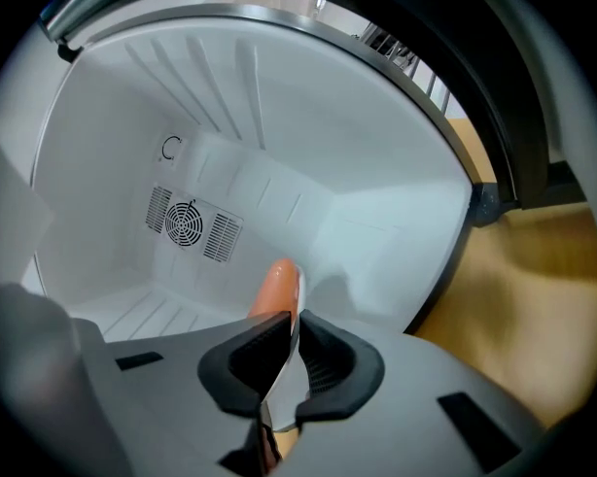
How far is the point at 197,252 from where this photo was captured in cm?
25.1

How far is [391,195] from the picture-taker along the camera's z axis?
0.139 metres

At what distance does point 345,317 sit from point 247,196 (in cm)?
23.5

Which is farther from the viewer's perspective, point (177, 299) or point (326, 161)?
point (177, 299)

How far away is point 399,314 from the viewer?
0.299ft

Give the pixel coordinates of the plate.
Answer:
[284, 381]

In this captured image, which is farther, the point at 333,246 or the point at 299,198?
the point at 299,198

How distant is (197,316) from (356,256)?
329 millimetres

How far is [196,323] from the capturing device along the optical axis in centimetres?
23.6

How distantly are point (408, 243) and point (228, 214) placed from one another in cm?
26.4

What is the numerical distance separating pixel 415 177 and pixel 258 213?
0.761 ft

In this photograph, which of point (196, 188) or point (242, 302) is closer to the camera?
point (196, 188)

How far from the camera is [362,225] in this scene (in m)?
0.172

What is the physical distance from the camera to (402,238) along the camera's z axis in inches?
4.45

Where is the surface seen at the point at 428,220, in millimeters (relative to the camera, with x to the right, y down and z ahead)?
(102, -15, 93)

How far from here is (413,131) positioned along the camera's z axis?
6.2cm

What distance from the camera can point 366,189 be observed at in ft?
0.593

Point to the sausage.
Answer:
(277, 289)

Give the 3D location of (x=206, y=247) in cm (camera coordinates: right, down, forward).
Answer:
(-17.5, 1.7, 25.2)
